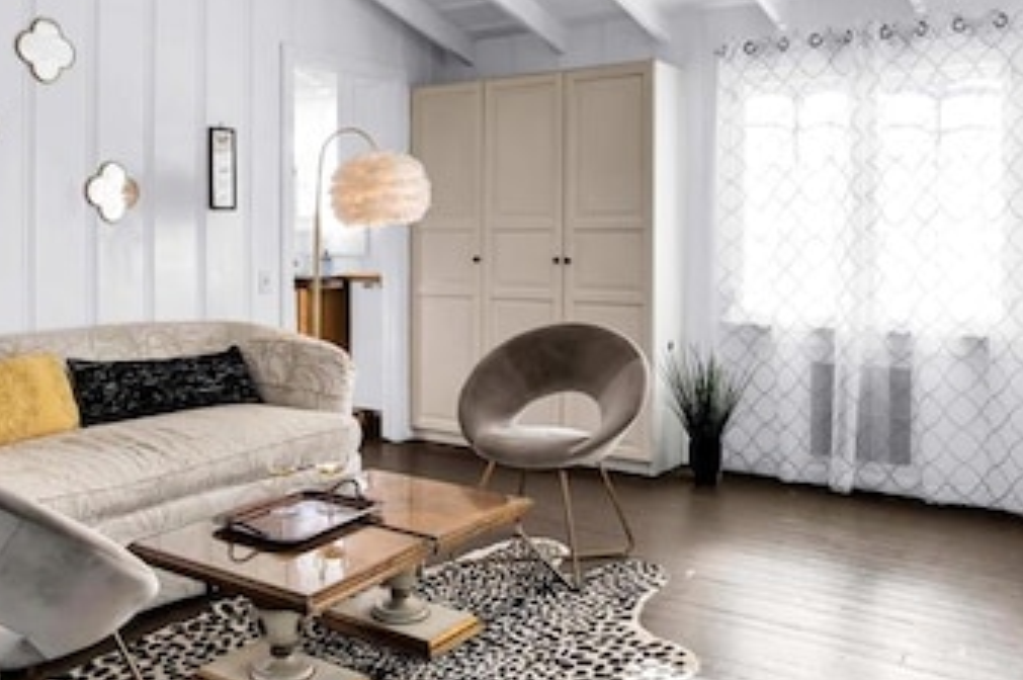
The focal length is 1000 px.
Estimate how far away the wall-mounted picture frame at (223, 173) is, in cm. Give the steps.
Opposite edges: (223, 124), (222, 211)
Physical size ≈ 42.2 cm
Apparent size = √((223 − 222)² + (211 − 124)²) = 87 px
Depth = focal length × physical size ÷ apparent size = 1000 × 42.2 ÷ 87 = 485.1 cm
